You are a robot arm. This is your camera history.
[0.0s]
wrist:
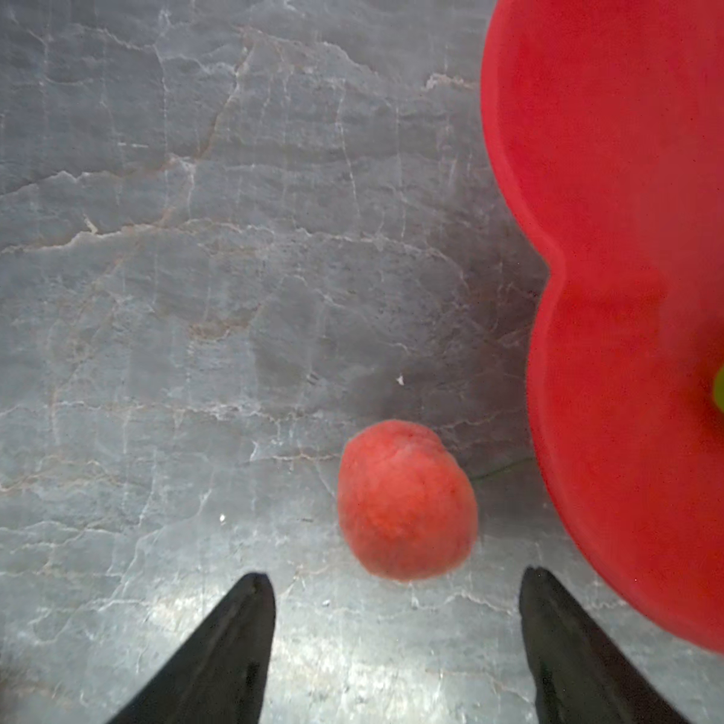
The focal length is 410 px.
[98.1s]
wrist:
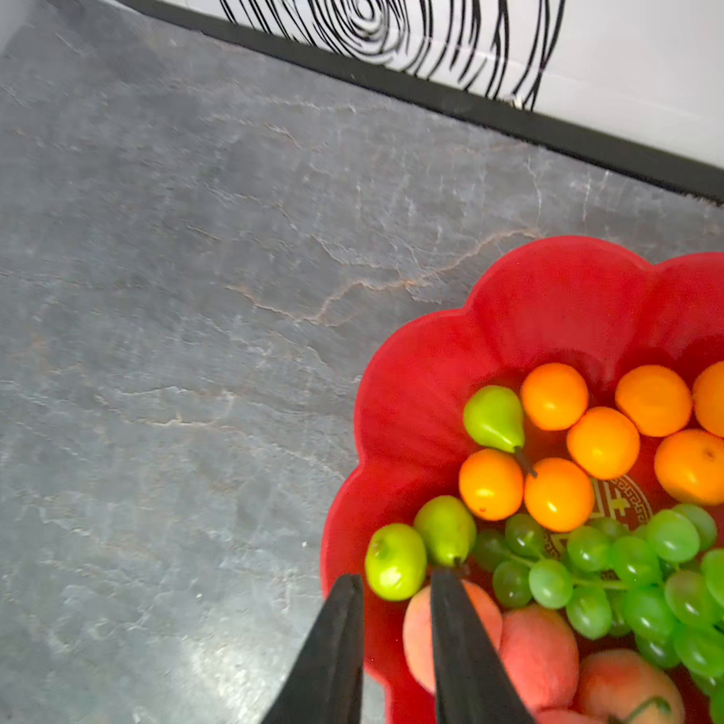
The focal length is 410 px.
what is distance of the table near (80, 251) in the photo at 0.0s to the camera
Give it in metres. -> 0.145
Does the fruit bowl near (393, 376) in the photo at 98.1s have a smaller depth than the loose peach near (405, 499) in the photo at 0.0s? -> No
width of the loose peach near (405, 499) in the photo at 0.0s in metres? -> 0.034
